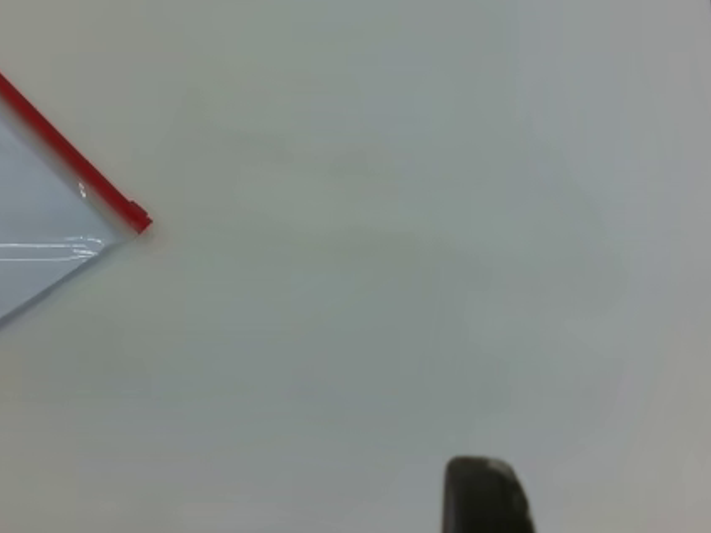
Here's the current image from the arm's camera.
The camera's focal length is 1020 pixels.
| measured depth of point (147, 439) (inches) | 18.7 |
| point (614, 113) depth (inches) | 24.4 |
| 3D dist point (594, 300) to point (372, 407) (inches) | 5.4 |
